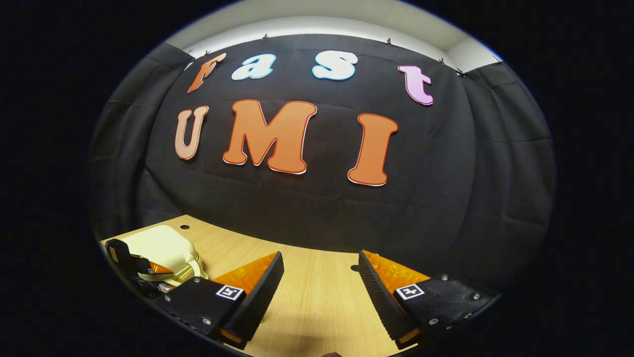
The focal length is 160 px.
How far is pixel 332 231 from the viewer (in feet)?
2.049

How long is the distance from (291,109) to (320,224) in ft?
1.740

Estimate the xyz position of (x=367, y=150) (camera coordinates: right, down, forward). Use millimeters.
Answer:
(185, -118, 560)

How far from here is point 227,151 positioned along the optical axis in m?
0.591

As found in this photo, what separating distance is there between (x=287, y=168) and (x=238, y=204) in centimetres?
29.2

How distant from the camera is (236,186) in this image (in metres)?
0.612

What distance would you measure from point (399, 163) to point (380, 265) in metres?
0.546

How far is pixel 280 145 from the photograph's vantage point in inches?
22.49

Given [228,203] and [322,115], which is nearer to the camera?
[322,115]

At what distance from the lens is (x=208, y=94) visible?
58.1cm

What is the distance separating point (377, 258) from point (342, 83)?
67.4 centimetres

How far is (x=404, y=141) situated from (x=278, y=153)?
0.489 m

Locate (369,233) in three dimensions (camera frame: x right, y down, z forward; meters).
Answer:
(0.225, 0.267, 0.617)

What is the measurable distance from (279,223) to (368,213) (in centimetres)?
36.8

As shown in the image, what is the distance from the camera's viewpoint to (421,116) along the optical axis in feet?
1.734

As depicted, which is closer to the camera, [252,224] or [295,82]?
[295,82]

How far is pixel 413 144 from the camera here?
0.545 meters

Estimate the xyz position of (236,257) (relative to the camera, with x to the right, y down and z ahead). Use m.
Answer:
(-0.313, 0.340, 0.488)

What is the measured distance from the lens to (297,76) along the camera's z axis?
0.554 meters

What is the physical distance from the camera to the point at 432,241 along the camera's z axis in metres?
0.582
